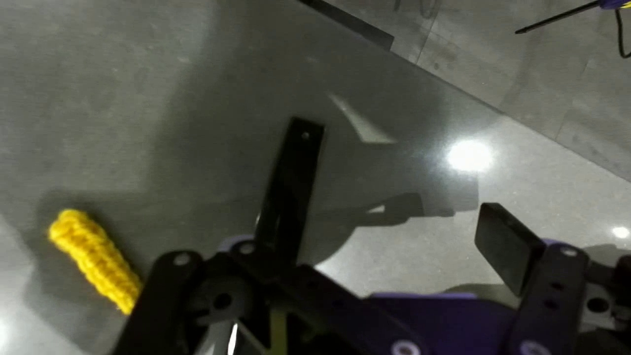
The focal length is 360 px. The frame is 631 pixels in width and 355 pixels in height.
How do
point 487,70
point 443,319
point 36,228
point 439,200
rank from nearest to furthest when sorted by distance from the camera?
point 443,319 → point 36,228 → point 439,200 → point 487,70

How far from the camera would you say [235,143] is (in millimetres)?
156

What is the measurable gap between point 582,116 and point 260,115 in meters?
1.543

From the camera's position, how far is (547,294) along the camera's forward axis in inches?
3.48

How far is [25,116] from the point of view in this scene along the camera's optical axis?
5.36 inches

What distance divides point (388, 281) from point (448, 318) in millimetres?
90

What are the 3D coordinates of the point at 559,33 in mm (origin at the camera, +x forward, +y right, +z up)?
(1261, 847, 501)

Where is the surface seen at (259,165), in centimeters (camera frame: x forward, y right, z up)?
(15.9, -2.5, 0.5)

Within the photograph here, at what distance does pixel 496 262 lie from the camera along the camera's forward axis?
0.146m

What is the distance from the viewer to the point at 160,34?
14.4 cm

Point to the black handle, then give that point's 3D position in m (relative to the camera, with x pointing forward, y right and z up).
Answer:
(295, 175), at (0.162, -0.009, 0.001)

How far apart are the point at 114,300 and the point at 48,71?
91 mm

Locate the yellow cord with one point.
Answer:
(96, 259)

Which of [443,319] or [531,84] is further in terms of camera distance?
[531,84]

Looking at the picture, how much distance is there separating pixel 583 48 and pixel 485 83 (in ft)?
1.412

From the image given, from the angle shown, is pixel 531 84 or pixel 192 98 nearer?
pixel 192 98

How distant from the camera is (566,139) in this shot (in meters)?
1.308

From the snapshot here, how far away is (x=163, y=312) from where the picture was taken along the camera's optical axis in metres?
0.086

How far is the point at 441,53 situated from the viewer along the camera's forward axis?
1158 mm
